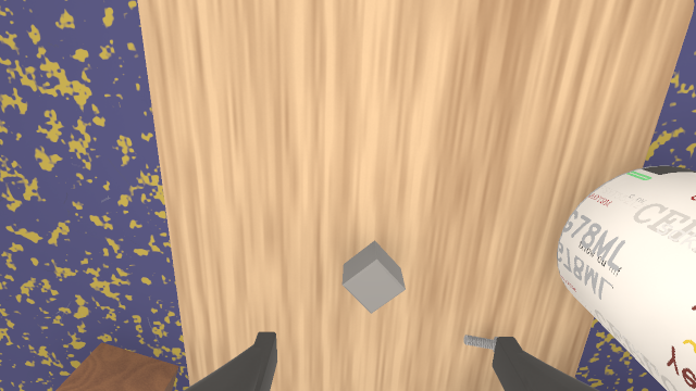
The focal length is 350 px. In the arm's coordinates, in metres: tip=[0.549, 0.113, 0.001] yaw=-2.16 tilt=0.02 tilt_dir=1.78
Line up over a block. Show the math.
Block: pixel (373, 277)
Spot straight below the gripper: (378, 287)
Error right in the image ≈ -0.002 m
Error up in the image ≈ 0.005 m
Image right, in the arm's axes = (cos(yaw), sin(yaw)) = (cos(-2.16), sin(-2.16)) = (-0.556, -0.831)
Image up, in the arm's axes = (-sin(yaw), cos(yaw)) = (0.831, -0.556)
Move = error right * image right + error up * image up = -0.002 * (-0.556, -0.831) + 0.005 * (0.831, -0.556) = (0.005, -0.001) m
Target = tip + move = (0.549, 0.113) + (0.005, -0.001) = (0.554, 0.112) m
Length of the move = sqrt(0.005^2 + (-0.001)^2) = 0.005 m
Lined up already (within 0.02 m)? 0.005 < 0.02, so yes
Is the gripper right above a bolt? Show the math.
Bolt: pixel (480, 342)
Spot straight below the gripper: (378, 287)
Error right in the image ≈ 0.054 m
Error up in the image ≈ -0.040 m
Image right, in the arm's axes = (cos(yaw), sin(yaw)) = (cos(-2.16), sin(-2.16)) = (-0.556, -0.831)
Image up, in the arm's axes = (-sin(yaw), cos(yaw)) = (0.831, -0.556)
Move = error right * image right + error up * image up = 0.054 * (-0.556, -0.831) + (-0.040) * (0.831, -0.556) = (-0.063, -0.023) m
Target = tip + move = (0.549, 0.113) + (-0.063, -0.023) = (0.486, 0.090) m
Length of the move = sqrt((-0.063)^2 + (-0.023)^2) = 0.067 m
Lined up (within 0.02 m)? 0.067 >= 0.02, so no
